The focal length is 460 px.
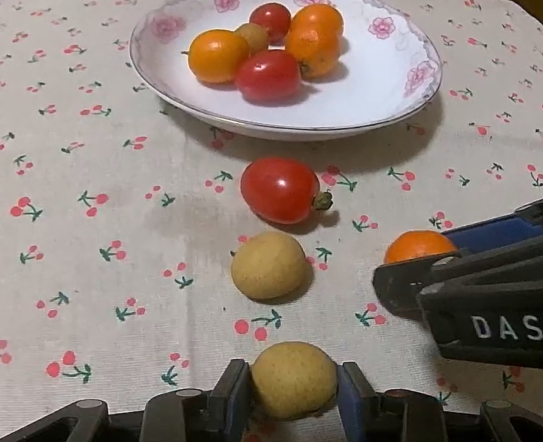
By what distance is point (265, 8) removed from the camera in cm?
29.0

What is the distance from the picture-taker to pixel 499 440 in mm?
73

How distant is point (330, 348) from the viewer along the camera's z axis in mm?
181

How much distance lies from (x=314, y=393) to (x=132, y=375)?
74 mm

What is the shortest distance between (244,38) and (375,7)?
11.2cm

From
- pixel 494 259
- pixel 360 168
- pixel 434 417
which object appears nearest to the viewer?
pixel 434 417

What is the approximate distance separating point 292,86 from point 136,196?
0.107 meters

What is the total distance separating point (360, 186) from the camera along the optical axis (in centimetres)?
23.6

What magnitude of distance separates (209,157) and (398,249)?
0.360ft

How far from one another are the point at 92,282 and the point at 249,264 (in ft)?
0.236

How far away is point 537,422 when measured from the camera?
0.078 metres

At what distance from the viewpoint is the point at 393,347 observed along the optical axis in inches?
7.21

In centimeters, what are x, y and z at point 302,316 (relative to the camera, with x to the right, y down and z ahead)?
(1.3, 4.0, 19.0)

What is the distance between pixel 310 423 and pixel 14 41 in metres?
0.356

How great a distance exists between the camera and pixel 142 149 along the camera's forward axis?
24.0 cm

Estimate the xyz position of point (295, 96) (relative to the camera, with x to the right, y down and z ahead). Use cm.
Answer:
(1.4, -7.5, 26.9)

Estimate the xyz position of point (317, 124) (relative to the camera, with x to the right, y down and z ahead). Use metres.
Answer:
(0.025, -0.055, 0.254)

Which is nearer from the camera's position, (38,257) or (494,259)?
(494,259)

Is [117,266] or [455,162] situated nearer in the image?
[117,266]

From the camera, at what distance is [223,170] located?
0.234 metres

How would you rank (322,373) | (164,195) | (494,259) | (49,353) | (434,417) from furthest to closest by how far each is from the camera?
(164,195) > (49,353) > (322,373) > (494,259) > (434,417)

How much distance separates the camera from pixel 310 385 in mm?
141

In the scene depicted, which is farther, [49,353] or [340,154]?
[340,154]
